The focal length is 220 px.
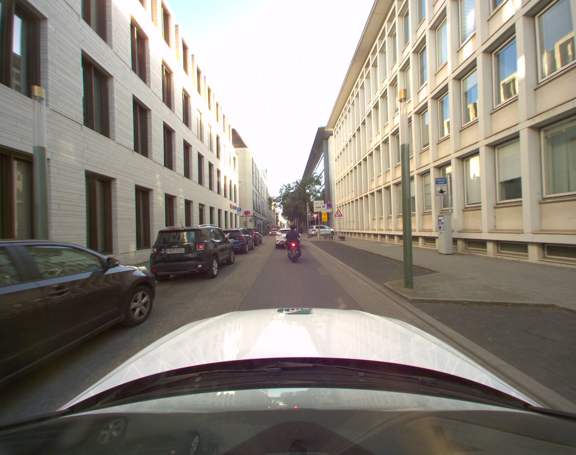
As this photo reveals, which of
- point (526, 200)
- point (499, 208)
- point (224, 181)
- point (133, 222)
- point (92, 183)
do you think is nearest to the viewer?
point (526, 200)

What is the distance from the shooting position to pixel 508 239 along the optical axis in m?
6.79

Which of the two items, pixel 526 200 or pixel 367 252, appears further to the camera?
pixel 367 252

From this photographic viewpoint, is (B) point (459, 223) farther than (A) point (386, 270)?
Yes

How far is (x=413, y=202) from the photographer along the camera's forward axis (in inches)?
495

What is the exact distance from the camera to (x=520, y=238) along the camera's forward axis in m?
6.43

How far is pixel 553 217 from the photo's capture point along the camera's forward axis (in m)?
5.84

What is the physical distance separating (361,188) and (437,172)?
34.2 ft

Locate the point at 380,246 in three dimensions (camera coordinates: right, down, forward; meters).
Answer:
(5.48, 1.23, 13.41)

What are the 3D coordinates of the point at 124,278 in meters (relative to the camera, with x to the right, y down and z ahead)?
(-2.59, 0.81, 3.33)

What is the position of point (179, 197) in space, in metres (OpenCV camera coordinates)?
(-7.24, -1.82, 13.84)

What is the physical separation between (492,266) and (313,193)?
36641mm

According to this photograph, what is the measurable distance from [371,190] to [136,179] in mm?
15530

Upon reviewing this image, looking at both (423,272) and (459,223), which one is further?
(459,223)

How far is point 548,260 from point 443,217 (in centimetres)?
320

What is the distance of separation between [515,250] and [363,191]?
42.7 ft

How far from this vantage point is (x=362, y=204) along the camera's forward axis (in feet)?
67.1

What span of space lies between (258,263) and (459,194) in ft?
28.8

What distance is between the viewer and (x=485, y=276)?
540 cm

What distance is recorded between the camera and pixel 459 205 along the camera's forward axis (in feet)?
28.9

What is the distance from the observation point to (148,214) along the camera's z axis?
1100 cm

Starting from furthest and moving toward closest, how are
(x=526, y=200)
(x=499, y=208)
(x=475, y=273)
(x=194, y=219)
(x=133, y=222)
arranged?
(x=194, y=219) > (x=133, y=222) > (x=499, y=208) > (x=526, y=200) > (x=475, y=273)

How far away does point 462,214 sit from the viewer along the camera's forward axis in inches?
346
